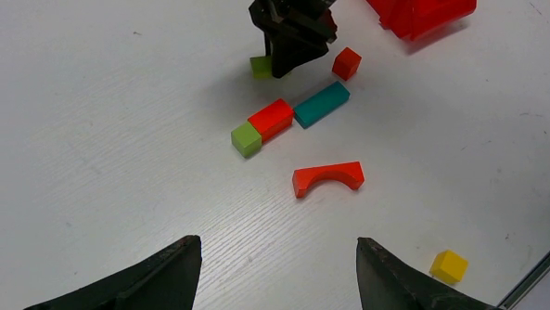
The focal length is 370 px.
Q: If a caption for this image read 'the small green wooden cube at (246, 139) is on the right, the teal block at (335, 96) is on the left', would the caption contain an error?
A) yes
B) no
A: A)
Q: If the small green wooden cube at (246, 139) were nudged slightly leftward in the image, would it get farther sideways from the teal block at (335, 96)?
A) no
B) yes
A: B)
